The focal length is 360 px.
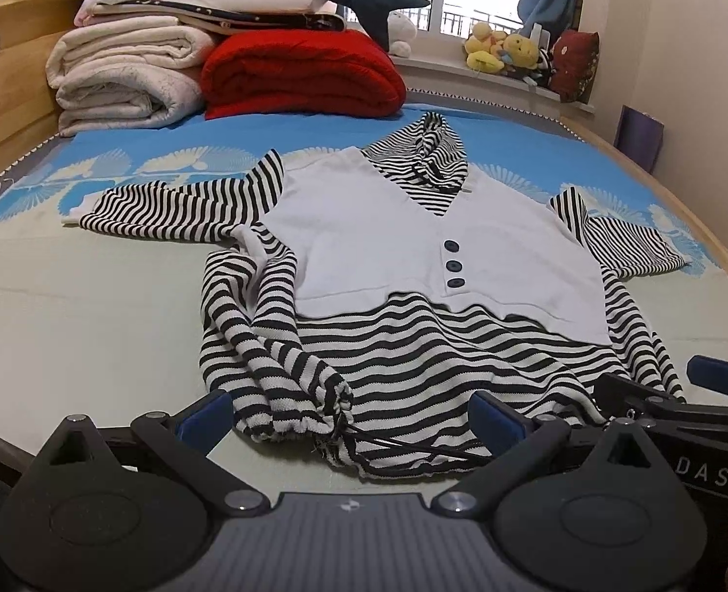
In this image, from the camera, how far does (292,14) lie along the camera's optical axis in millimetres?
789

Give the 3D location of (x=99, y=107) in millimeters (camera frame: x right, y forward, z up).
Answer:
(-823, 790, 603)

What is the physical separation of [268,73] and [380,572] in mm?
1048

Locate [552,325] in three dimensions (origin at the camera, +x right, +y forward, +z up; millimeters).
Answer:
(192, 330, -29)

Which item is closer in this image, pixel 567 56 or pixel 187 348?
pixel 187 348

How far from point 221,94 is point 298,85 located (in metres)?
0.222

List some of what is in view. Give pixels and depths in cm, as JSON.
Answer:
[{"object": "white buttoned vest panel", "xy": [378, 234], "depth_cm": 43.5}, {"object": "red blanket", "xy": [304, 73], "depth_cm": 83.7}, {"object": "bed", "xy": [70, 283], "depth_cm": 33.1}]

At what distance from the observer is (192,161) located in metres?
0.614

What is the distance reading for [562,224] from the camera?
1.674ft

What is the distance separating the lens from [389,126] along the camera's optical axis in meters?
0.856

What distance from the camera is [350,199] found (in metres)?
0.506

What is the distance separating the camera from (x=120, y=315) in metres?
0.301

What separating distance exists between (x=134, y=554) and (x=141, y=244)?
44.8cm

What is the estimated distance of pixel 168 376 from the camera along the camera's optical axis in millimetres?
256

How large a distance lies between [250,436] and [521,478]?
20.7 centimetres

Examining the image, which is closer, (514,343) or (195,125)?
(514,343)

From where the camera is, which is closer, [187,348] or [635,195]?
[187,348]

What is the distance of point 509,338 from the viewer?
31.0 cm
